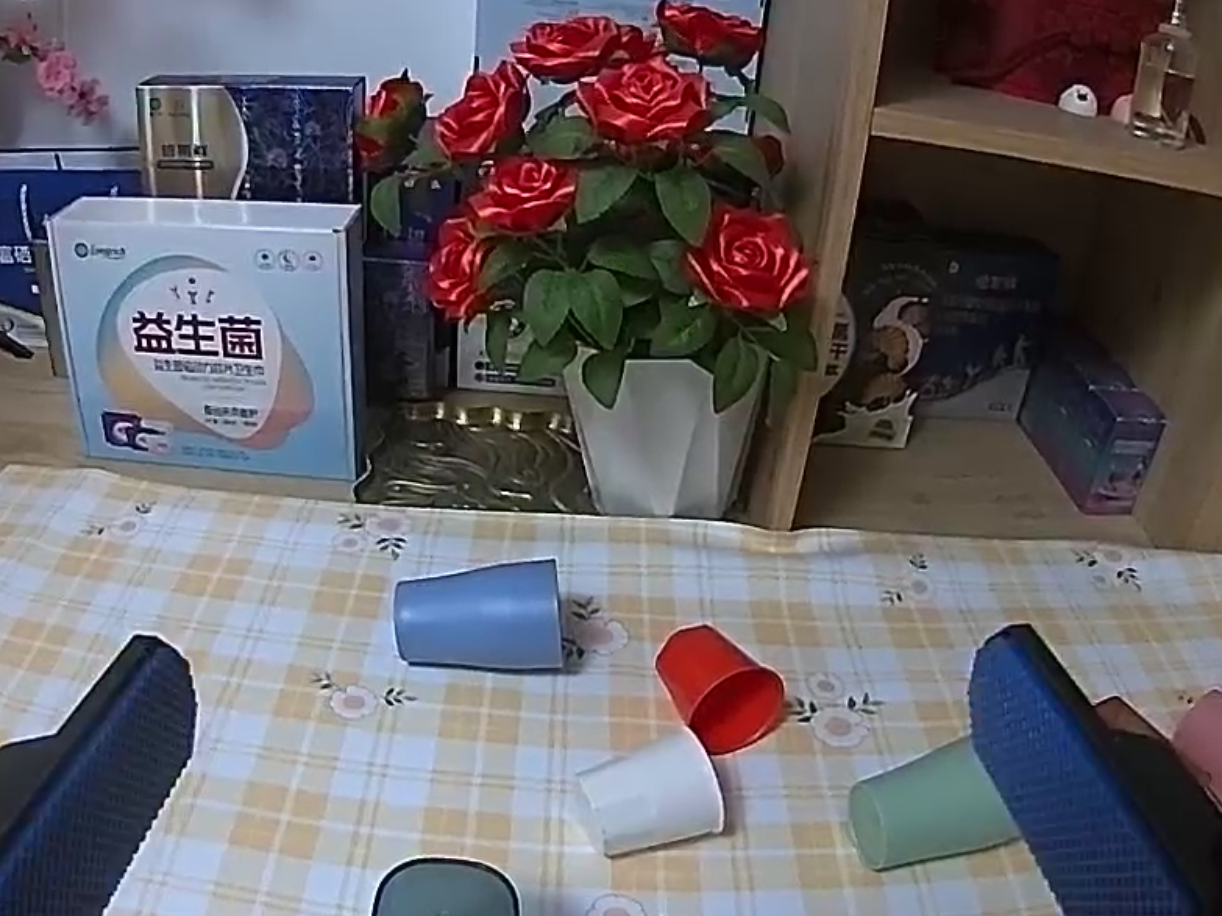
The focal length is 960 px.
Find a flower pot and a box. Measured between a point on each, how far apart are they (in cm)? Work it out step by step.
Flower pot: at (662, 426), depth ≈ 71.9 cm
Box: at (205, 336), depth ≈ 77.7 cm
Offset across the image ≈ 38.6 cm
Depth offset = 77.7 - 71.9 = 5.8 cm
Total distance = sqrt(offset across the image^2 + depth offset^2) = sqrt(38.6^2 + 5.8^2) = 39.0 cm
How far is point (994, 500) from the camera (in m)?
0.885
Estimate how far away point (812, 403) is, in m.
0.698
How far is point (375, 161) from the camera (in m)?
0.723
